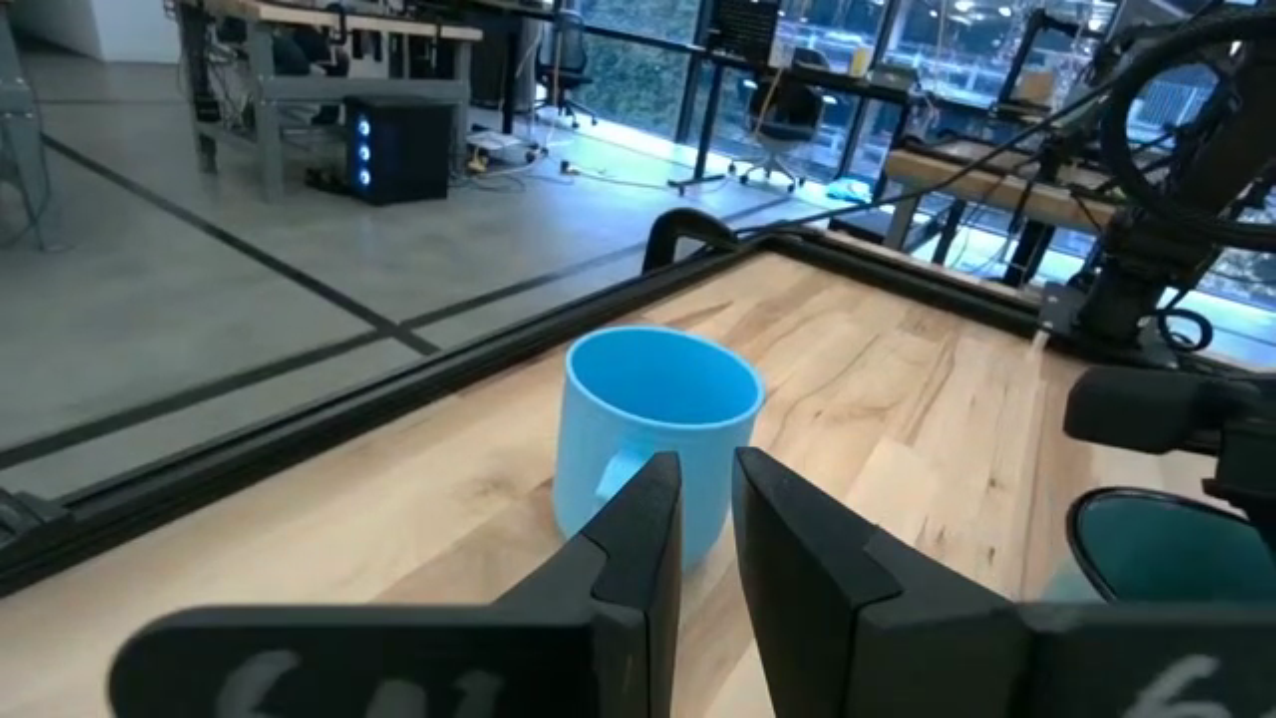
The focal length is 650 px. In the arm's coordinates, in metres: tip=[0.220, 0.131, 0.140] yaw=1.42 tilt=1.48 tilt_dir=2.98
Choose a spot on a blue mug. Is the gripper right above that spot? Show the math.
Blue mug: pixel (662, 395)
Where the gripper would land: below the picture
Gap right in the picture ≈ 0.014 m
Gap up in the picture ≈ 0.197 m
Picture right, in the arm's axes = (cos(yaw), sin(yaw)) = (cos(1.42), sin(1.42)) = (0.150, 0.989)
Picture up, in the arm's axes = (-sin(yaw), cos(yaw)) = (-0.989, 0.150)
Move = gap right * picture right + gap up * picture up = 0.014 * (0.150, 0.989) + 0.197 * (-0.989, 0.150) = (-0.193, 0.043) m
Goal = tip + move = (0.220, 0.131) + (-0.193, 0.043) = (0.027, 0.174) m
Distance to move = sqrt((-0.193)^2 + 0.043^2) = 0.198 m
Lined up (within 0.02 m)? 0.198 >= 0.02, so no
